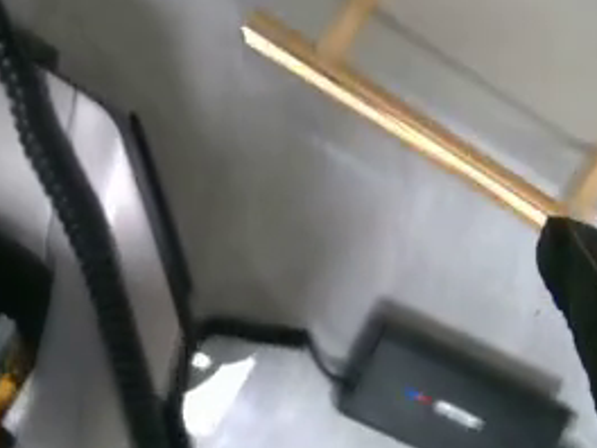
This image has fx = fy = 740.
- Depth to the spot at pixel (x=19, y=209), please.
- Somewhere near 18.2 in.
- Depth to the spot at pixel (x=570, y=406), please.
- Somewhere near 30.9 in.
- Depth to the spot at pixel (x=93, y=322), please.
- Somewhere near 18.5 in.
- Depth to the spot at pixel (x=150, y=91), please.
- Somewhere near 27.8 in.
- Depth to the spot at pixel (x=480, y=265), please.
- Somewhere near 29.6 in.
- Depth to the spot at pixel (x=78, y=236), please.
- Somewhere near 17.7 in.
